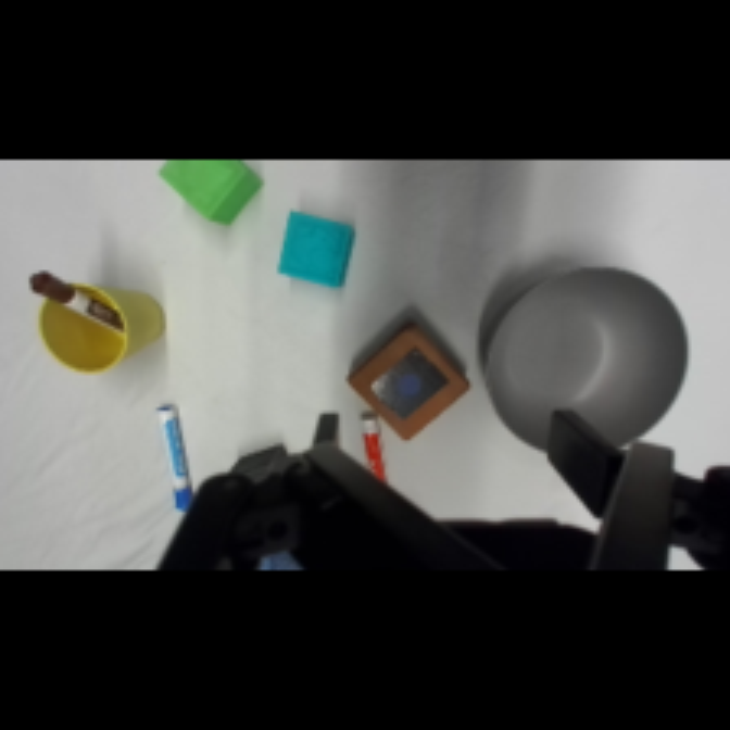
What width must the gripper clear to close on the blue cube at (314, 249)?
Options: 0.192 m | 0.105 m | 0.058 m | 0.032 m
0.058 m
